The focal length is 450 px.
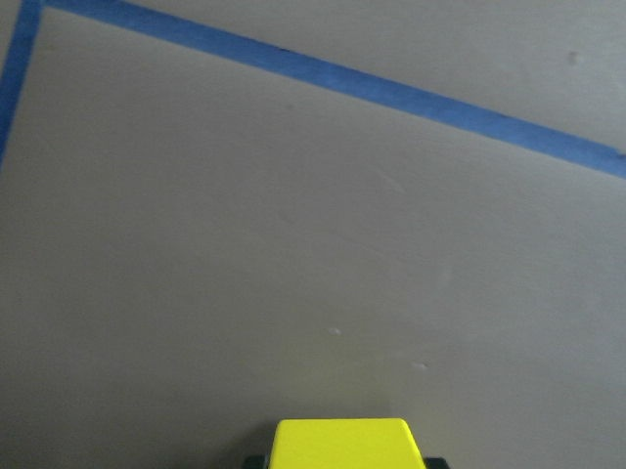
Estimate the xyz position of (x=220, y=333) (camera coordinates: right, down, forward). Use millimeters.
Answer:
(-37, 38, 181)

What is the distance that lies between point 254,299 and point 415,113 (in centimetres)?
9.5

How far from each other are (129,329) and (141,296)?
0.014 metres

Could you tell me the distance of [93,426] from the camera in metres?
0.185

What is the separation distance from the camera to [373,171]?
176 millimetres

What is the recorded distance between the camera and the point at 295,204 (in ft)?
0.583

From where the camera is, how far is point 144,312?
0.182m

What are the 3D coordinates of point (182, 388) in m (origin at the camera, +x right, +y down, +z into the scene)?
(-0.053, 0.061, 0.183)

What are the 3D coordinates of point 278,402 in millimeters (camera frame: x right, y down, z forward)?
(-14, 66, 182)

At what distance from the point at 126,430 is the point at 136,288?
5.8cm

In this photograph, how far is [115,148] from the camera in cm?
17.8

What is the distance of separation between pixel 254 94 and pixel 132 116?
0.160 ft

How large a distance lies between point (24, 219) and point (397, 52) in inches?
6.31

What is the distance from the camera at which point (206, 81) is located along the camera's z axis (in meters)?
0.176

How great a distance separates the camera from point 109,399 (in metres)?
0.184

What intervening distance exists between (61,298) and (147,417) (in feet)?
0.194

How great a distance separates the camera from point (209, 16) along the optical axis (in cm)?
17.5

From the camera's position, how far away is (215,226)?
0.179 m
